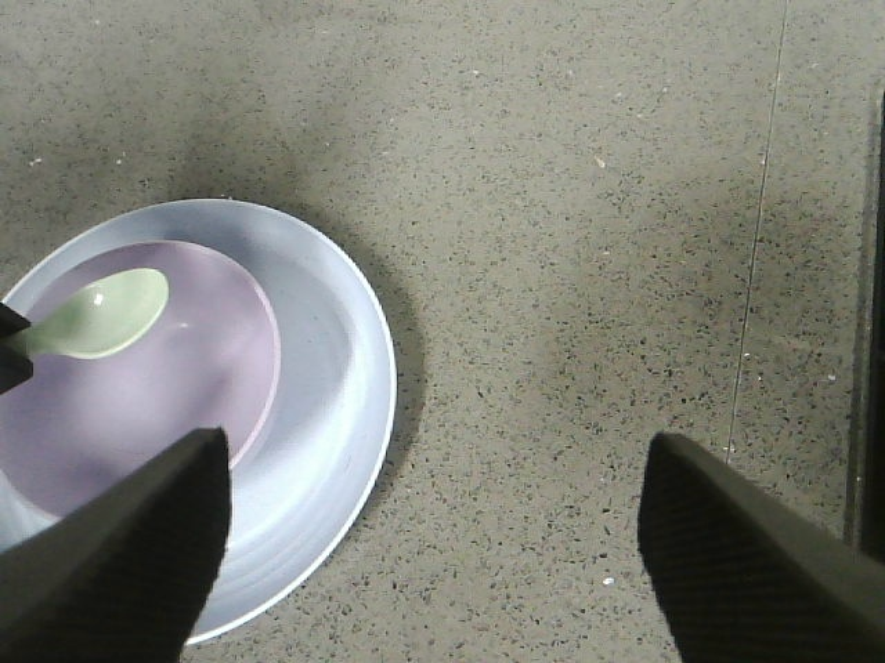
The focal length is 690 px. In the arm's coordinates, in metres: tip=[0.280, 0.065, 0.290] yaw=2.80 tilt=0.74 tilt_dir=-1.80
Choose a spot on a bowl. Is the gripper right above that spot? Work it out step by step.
Bowl: at (87, 420)
Going straight down, the gripper lands at: (480, 535)
Offset right in the image ≈ -0.193 m
Offset up in the image ≈ 0.052 m
Image right, in the arm's axes = (cos(yaw), sin(yaw)) = (cos(2.80), sin(2.80)) = (-0.942, 0.335)
Image up, in the arm's axes = (-sin(yaw), cos(yaw)) = (-0.335, -0.942)
Move = offset right · image right + offset up · image up = -0.193 · (-0.942, 0.335) + 0.052 · (-0.335, -0.942) = (0.164, -0.114) m
Target = tip + move = (0.280, 0.065) + (0.164, -0.114) = (0.444, -0.049) m
Length of the move = √(0.164² + (-0.114)²) = 0.200 m
Lined up (within 0.02 m)? 0.200 ≥ 0.02, so no
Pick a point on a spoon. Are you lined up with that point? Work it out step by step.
Spoon: at (108, 314)
Going straight down, the gripper lands at: (480, 535)
Offset right in the image ≈ -0.150 m
Offset up in the image ≈ 0.082 m
Image right, in the arm's axes = (cos(yaw), sin(yaw)) = (cos(2.80), sin(2.80)) = (-0.942, 0.335)
Image up, in the arm's axes = (-sin(yaw), cos(yaw)) = (-0.335, -0.942)
Move = offset right · image right + offset up · image up = -0.150 · (-0.942, 0.335) + 0.082 · (-0.335, -0.942) = (0.114, -0.127) m
Target = tip + move = (0.280, 0.065) + (0.114, -0.127) = (0.394, -0.062) m
Length of the move = √(0.114² + (-0.127)²) = 0.171 m
Lined up (within 0.02 m)? 0.171 ≥ 0.02, so no
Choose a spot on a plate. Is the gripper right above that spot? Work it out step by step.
Plate: at (302, 489)
Going straight down, the gripper lands at: (480, 535)
Offset right in the image ≈ -0.085 m
Offset up in the image ≈ 0.020 m
Image right, in the arm's axes = (cos(yaw), sin(yaw)) = (cos(2.80), sin(2.80)) = (-0.942, 0.335)
Image up, in the arm's axes = (-sin(yaw), cos(yaw)) = (-0.335, -0.942)
Move = offset right · image right + offset up · image up = -0.085 · (-0.942, 0.335) + 0.020 · (-0.335, -0.942) = (0.073, -0.047) m
Target = tip + move = (0.280, 0.065) + (0.073, -0.047) = (0.353, 0.018) m
Length of the move = √(0.073² + (-0.047)²) = 0.087 m
Lined up (within 0.02 m)? 0.087 ≥ 0.02, so no
